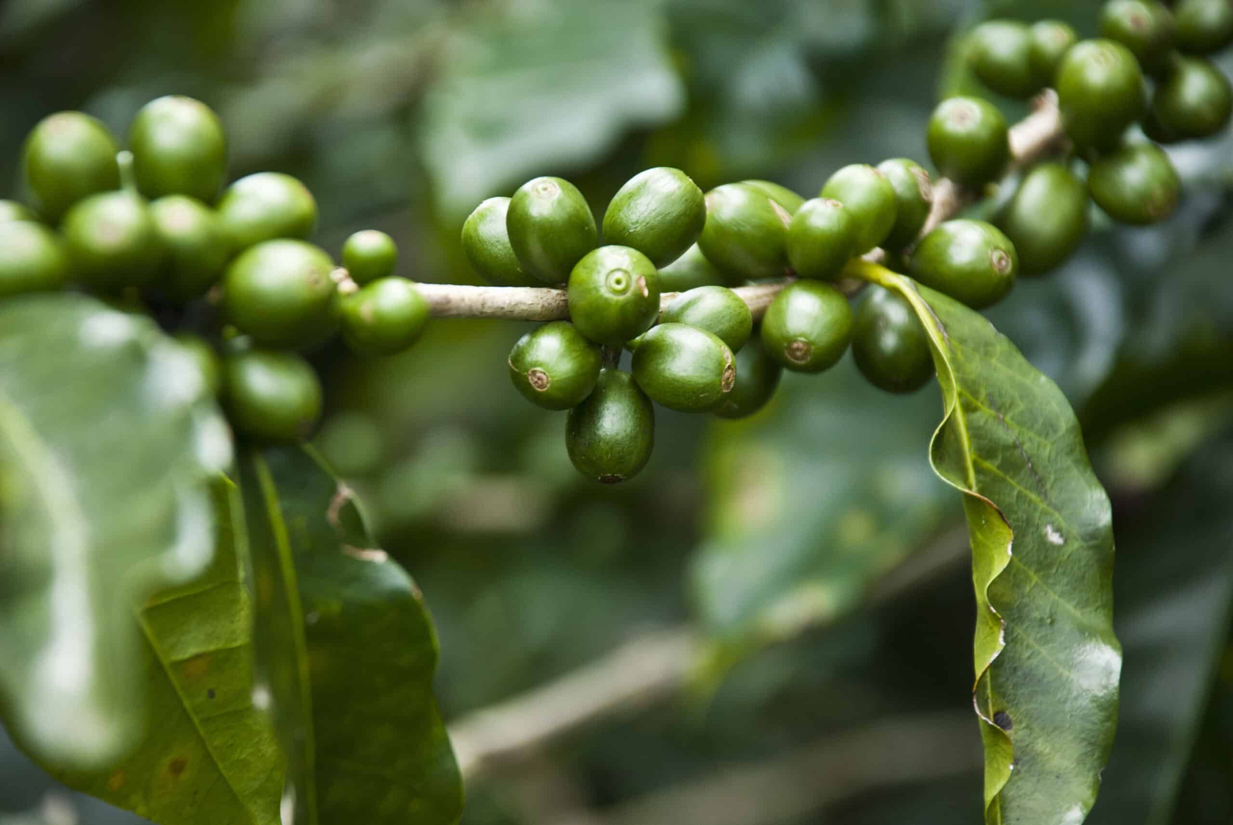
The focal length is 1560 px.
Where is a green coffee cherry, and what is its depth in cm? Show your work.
Pixel: (281, 293)
Opposite edges: (223, 281), (334, 304)
Apparent size = √((334 − 223)² + (304 − 281)²) = 113 px
True size ≈ 1.4 cm
Distance from the camera = focal length × true size / apparent size = 1560 × 1.4 / 113 = 19.3 cm
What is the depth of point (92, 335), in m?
0.169
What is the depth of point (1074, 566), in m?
0.193
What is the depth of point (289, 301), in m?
0.191
